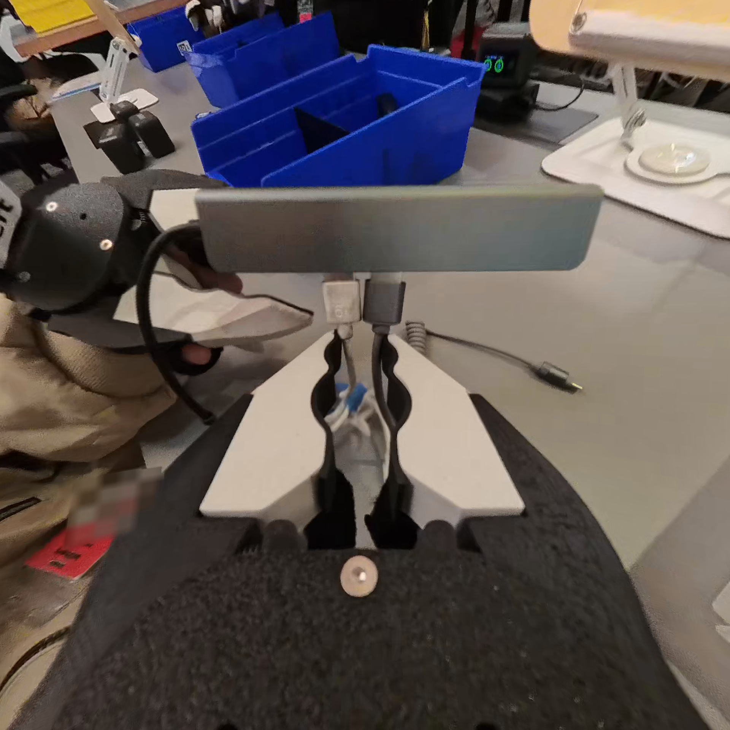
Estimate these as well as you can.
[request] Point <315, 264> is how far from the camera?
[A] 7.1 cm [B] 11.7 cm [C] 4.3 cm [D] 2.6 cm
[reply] B
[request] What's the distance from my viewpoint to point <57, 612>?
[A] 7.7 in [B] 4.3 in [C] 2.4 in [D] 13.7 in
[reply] A
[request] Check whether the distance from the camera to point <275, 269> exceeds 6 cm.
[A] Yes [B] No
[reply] A
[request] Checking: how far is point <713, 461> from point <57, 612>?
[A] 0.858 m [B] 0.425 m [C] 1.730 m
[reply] B
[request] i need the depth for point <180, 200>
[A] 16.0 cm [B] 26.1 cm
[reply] A
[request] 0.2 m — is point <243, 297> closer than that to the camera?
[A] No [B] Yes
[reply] B
